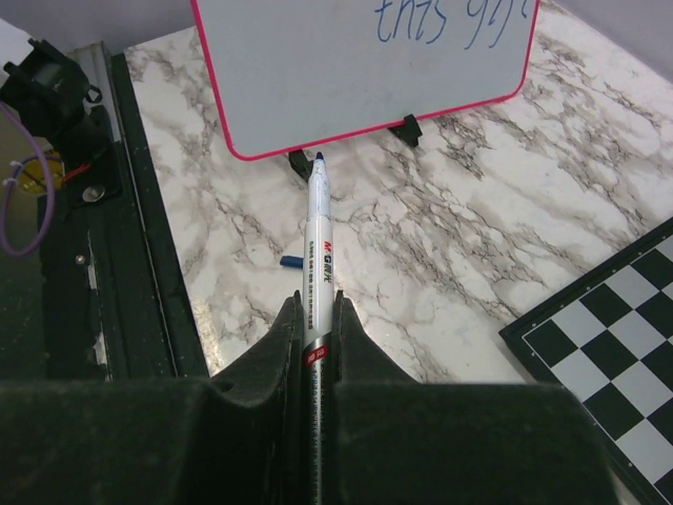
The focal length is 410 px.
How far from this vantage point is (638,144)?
0.519m

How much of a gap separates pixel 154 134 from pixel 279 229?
0.902 ft

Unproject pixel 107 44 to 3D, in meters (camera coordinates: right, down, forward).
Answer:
(-0.428, -0.388, 0.754)

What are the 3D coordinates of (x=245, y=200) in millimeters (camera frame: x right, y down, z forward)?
(-120, -69, 527)

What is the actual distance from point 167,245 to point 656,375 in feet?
1.719

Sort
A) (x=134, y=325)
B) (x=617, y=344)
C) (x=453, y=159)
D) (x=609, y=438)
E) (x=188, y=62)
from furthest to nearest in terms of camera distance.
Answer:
1. (x=188, y=62)
2. (x=453, y=159)
3. (x=134, y=325)
4. (x=617, y=344)
5. (x=609, y=438)

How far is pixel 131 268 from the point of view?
490 mm

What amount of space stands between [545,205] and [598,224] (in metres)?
0.060

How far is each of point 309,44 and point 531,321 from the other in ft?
1.187

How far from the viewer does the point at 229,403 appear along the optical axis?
1.58 inches

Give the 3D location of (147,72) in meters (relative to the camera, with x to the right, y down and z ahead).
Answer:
(-0.324, -0.309, 0.691)

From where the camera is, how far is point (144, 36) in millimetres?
763

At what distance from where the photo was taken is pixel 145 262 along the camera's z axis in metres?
0.493

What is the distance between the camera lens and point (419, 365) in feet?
1.317

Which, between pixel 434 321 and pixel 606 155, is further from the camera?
pixel 606 155

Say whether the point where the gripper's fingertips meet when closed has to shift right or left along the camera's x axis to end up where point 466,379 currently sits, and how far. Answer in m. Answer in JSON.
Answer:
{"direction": "right", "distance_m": 0.127}

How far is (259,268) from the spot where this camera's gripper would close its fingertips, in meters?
0.336

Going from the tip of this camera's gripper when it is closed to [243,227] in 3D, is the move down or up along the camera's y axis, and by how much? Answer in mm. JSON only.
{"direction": "up", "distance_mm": 53}

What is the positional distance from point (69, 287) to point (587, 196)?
62.0 centimetres

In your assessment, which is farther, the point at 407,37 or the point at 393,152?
the point at 393,152

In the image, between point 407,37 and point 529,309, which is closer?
point 529,309

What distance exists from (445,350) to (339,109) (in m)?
0.298

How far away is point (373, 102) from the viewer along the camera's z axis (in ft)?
1.644

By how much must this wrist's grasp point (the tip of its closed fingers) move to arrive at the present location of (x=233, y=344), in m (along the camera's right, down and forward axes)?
(-0.104, 0.074, 0.280)

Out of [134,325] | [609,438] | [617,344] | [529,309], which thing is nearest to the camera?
[609,438]

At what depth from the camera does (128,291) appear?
1.553 feet

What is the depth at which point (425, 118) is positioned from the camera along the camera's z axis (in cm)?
54.6
